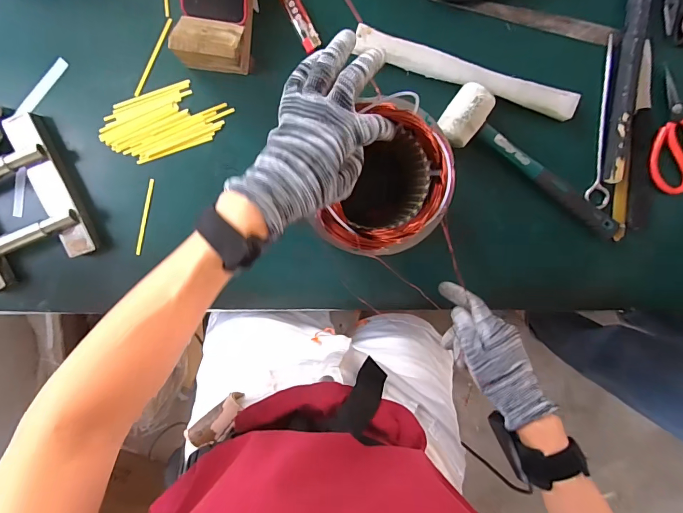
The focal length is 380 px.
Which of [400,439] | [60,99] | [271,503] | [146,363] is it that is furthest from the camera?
[60,99]

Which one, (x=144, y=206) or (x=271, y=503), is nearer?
(x=271, y=503)

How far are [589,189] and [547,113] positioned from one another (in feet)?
0.388

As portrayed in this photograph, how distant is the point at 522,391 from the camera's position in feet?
1.289

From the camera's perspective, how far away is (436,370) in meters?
0.560

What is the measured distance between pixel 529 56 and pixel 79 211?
0.631 meters

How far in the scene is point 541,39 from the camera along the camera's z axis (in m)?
0.510

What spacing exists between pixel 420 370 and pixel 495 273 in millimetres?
213

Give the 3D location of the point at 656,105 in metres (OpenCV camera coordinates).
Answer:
(0.400, -0.194, 0.518)

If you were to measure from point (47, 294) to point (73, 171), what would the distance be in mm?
181

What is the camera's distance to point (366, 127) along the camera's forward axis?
309mm

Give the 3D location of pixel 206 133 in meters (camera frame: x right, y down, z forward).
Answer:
(-0.185, -0.168, 0.502)

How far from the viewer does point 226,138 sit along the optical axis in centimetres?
50.4

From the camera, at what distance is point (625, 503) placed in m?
1.451

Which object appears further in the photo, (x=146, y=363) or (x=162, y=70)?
(x=162, y=70)

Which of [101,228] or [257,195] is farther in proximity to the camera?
[101,228]

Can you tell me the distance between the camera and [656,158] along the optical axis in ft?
1.756

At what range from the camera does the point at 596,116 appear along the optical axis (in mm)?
518

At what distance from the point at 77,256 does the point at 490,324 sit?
524 mm

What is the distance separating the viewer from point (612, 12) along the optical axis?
50.8 cm

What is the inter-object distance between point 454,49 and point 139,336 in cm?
51.0

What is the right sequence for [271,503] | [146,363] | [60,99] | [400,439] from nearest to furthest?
[271,503] < [146,363] < [400,439] < [60,99]

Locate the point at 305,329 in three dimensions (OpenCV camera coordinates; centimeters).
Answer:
(-5.6, 11.0, 57.3)
